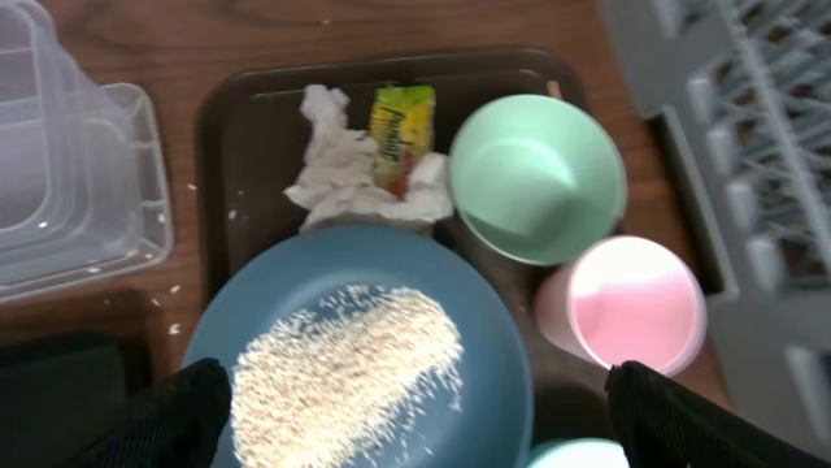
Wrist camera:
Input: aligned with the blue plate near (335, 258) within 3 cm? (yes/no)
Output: No.
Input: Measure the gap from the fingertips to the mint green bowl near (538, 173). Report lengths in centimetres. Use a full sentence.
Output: The mint green bowl lies roughly 25.9 cm from the fingertips.
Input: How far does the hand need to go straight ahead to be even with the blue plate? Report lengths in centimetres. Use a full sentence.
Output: To be level with the blue plate, the gripper must still advance 17.3 cm.
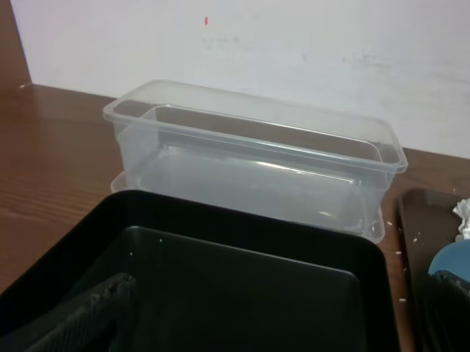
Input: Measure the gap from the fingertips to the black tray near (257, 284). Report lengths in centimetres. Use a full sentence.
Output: The black tray near (257, 284) lies roughly 21.1 cm from the fingertips.
